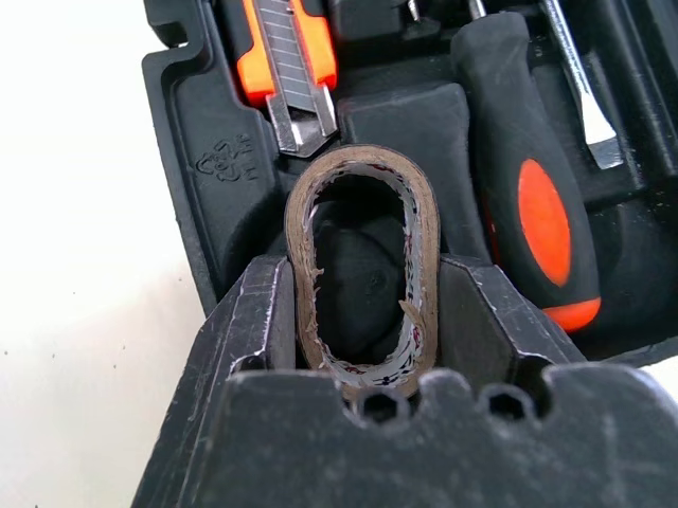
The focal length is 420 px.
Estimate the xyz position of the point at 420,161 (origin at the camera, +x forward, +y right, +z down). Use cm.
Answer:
(11.5, 2.4, -2.5)

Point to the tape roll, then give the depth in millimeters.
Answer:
(367,271), 108 millimeters

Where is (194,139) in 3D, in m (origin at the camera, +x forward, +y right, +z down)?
(0.111, -0.037, -0.030)

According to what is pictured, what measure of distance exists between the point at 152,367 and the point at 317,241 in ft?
0.20

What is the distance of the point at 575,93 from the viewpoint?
4.95 inches

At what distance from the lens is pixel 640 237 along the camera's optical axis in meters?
0.12

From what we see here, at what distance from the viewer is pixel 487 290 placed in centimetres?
7.5

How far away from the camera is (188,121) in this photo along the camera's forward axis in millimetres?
112

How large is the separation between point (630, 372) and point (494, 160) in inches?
2.90

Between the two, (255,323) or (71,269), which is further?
(71,269)

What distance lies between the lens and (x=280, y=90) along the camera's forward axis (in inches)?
4.72

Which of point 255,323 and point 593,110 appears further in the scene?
point 593,110

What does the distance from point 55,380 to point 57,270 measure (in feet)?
0.10

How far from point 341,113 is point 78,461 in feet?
0.40

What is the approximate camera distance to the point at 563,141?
0.12 metres

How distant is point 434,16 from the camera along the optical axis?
0.420 ft

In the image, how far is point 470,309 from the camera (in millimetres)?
76
